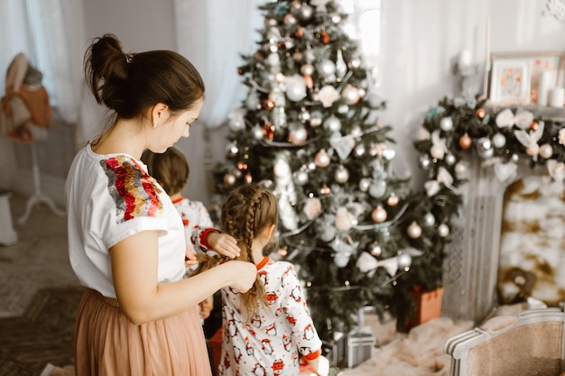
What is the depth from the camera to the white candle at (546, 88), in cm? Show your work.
Edges: (549, 69), (543, 106)
Physical size across the line of sight ≈ 20.0 cm
Size in the image = √((549 - 543)² + (106 - 69)²) = 37 px
Focal length ≈ 540 px
Depth = focal length · physical size / size in the image = 540 · 20.0 / 37 = 291.9 cm
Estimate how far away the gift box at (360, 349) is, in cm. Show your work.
Edges: (353, 331), (353, 367)
Physical size across the line of sight ≈ 20.5 cm
Size in the image = 367 - 331 = 36 px
Depth = focal length · physical size / size in the image = 540 · 20.5 / 36 = 307.5 cm
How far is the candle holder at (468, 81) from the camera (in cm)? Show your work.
Edges: (466, 64), (468, 102)
Physical size across the line of sight ≈ 22.5 cm
Size in the image = √((468 - 466)² + (102 - 64)²) = 38 px
Depth = focal length · physical size / size in the image = 540 · 22.5 / 38 = 319.7 cm
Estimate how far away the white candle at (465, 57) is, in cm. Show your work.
Edges: (465, 49), (465, 65)
Physical size across the line of sight ≈ 9.7 cm
Size in the image = 65 - 49 = 16 px
Depth = focal length · physical size / size in the image = 540 · 9.7 / 16 = 327.4 cm
